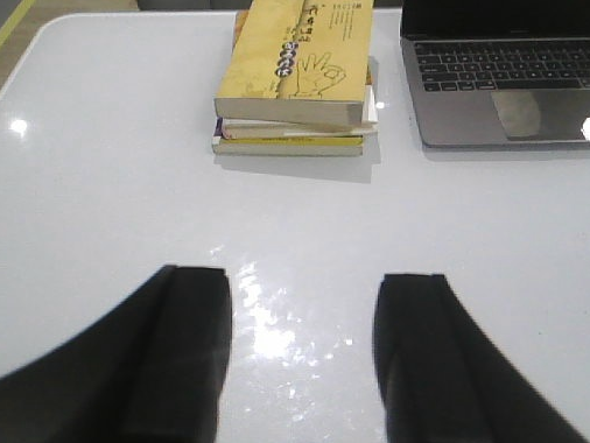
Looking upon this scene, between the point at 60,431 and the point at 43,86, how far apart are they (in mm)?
688

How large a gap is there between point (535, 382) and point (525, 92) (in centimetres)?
34.0

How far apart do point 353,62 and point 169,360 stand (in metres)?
0.521

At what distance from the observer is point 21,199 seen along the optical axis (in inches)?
21.67

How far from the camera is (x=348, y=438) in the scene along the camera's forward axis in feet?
1.296

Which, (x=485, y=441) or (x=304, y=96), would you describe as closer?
(x=485, y=441)

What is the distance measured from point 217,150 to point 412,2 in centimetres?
31.0

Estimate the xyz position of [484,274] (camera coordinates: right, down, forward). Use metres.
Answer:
(0.157, 0.044, 0.477)

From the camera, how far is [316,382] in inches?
16.57

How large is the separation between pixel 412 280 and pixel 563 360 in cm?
36.9

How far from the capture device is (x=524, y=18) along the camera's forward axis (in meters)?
0.687

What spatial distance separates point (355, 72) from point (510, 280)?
24.2 cm

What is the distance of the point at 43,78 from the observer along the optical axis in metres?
0.682

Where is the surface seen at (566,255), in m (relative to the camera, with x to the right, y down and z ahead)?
(0.229, 0.029, 0.486)

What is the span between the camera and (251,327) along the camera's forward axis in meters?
0.452

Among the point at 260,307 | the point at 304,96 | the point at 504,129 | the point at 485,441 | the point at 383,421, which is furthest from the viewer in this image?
the point at 504,129

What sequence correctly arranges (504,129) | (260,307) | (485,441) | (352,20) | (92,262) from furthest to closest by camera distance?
(352,20) > (504,129) > (92,262) > (260,307) > (485,441)

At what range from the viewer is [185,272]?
113 millimetres

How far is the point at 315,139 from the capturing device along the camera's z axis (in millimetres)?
570

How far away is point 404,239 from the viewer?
50.4 cm

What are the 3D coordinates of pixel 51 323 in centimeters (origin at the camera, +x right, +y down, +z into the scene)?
(-18.9, 7.9, 46.0)

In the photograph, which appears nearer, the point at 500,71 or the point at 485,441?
the point at 485,441
